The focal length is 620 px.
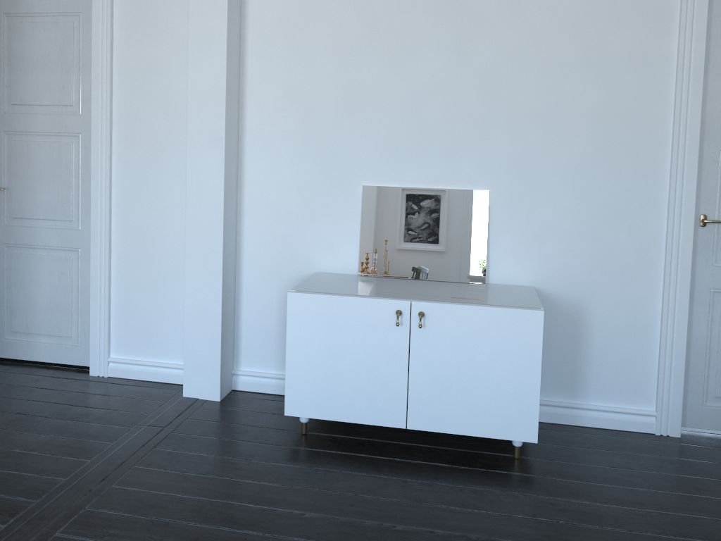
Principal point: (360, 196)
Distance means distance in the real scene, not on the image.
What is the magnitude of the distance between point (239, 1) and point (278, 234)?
1.34 m

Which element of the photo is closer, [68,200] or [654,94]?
[654,94]

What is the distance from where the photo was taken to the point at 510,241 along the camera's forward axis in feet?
11.0

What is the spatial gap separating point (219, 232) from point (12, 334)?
173cm

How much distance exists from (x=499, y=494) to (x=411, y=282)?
5513 mm

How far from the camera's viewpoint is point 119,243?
3.77 meters

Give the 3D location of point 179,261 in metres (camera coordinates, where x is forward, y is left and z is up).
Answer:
(3.71, 1.08, -0.39)

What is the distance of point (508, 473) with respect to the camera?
2787 mm

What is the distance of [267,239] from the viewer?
3.60 m

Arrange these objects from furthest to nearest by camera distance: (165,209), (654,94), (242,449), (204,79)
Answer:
1. (165,209)
2. (204,79)
3. (654,94)
4. (242,449)

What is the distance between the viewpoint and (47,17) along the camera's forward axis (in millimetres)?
3849

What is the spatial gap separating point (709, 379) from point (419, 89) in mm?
2166

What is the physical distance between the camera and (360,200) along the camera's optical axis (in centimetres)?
349

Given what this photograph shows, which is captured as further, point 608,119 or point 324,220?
point 324,220

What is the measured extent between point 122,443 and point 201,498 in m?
0.66

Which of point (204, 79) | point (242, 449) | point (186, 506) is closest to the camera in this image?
point (186, 506)

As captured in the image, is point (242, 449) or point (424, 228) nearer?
point (242, 449)

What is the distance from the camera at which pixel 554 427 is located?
329cm

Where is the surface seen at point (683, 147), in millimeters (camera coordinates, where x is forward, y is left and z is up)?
(3137, -1633, 248)

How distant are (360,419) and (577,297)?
1314mm

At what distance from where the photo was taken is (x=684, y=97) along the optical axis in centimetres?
313

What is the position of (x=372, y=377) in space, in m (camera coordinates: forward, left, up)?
(2.95, -0.06, -0.86)

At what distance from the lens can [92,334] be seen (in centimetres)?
381
